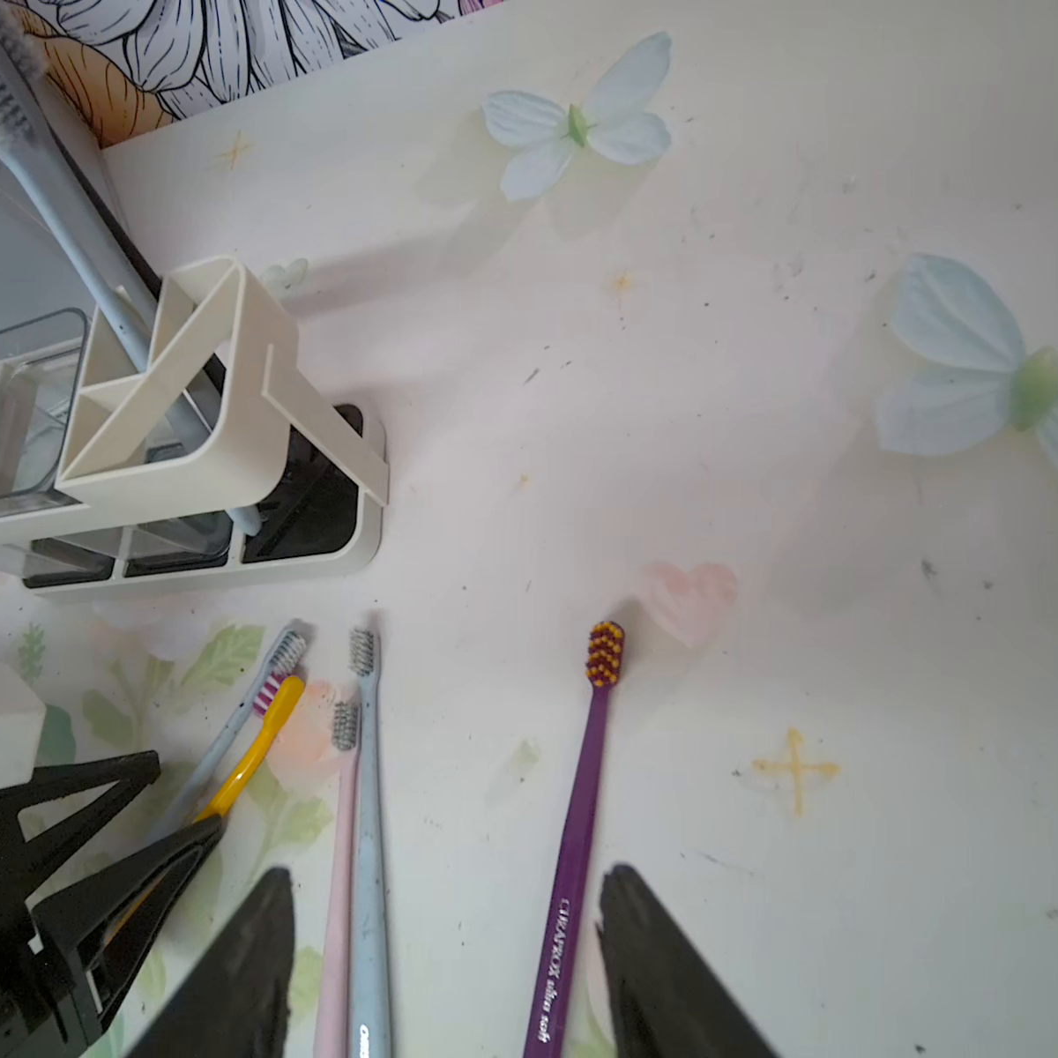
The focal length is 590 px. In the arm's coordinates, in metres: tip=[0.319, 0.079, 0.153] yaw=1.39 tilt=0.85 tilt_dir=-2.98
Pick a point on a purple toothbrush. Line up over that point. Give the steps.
Purple toothbrush: at (587, 784)
Going straight down, the gripper lands at: (585, 822)
Error right in the picture: about 0.002 m
Error up in the picture: about 0.013 m
Picture right, in the arm's axes = (cos(yaw), sin(yaw)) = (cos(1.39), sin(1.39)) = (0.180, 0.984)
Picture up, in the arm's axes = (-sin(yaw), cos(yaw)) = (-0.984, 0.180)
Move = error right * picture right + error up * picture up = 0.002 * (0.180, 0.984) + 0.013 * (-0.984, 0.180) = (-0.012, 0.004) m
Goal = tip + move = (0.319, 0.079) + (-0.012, 0.004) = (0.307, 0.083) m
Length of the move = sqrt((-0.012)^2 + 0.004^2) = 0.013 m
Lined up before moving (within 0.02 m)? 0.013 < 0.02, so yes
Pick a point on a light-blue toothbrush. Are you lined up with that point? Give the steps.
Light-blue toothbrush: at (369, 945)
Going straight down, the gripper lands at: (585, 822)
Error right in the picture: about -0.087 m
Error up in the picture: about -0.045 m
Picture right, in the arm's axes = (cos(yaw), sin(yaw)) = (cos(1.39), sin(1.39)) = (0.180, 0.984)
Picture up, in the arm's axes = (-sin(yaw), cos(yaw)) = (-0.984, 0.180)
Move = error right * picture right + error up * picture up = -0.087 * (0.180, 0.984) + (-0.045) * (-0.984, 0.180) = (0.029, -0.094) m
Goal = tip + move = (0.319, 0.079) + (0.029, -0.094) = (0.348, -0.015) m
Length of the move = sqrt(0.029^2 + (-0.094)^2) = 0.098 m
Lined up (within 0.02 m)? 0.098 >= 0.02, so no
